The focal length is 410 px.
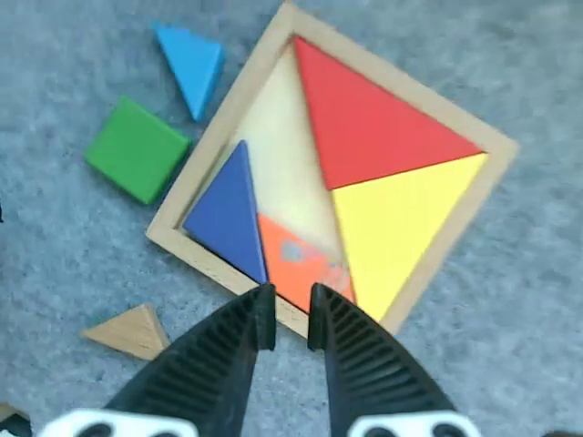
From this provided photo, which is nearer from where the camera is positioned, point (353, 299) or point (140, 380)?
point (140, 380)

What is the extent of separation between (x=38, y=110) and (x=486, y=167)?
20.8 centimetres

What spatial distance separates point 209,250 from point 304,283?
4.6 centimetres

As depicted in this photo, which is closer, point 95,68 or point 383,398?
point 383,398

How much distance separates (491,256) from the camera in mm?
187

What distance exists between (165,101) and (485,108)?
146 mm

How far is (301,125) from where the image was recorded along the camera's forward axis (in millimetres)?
186

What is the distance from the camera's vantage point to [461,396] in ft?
0.62

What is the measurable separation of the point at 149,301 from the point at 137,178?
2.32 inches

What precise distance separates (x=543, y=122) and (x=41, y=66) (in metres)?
0.23

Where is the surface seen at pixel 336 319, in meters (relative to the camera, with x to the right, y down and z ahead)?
(0.009, 0.027, 0.110)

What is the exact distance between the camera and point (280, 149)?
187mm

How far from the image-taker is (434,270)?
0.18m

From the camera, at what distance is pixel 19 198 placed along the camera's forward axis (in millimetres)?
199

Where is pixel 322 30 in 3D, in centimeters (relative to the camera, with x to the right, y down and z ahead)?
(0.9, -8.2, 17.8)

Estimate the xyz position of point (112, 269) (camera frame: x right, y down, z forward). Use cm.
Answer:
(-9.1, 2.4, 19.8)

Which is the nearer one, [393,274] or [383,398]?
[383,398]

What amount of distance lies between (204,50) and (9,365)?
7.02 inches

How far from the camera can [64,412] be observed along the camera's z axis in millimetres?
200

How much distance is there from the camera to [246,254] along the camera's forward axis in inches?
7.21

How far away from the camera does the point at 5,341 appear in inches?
7.88
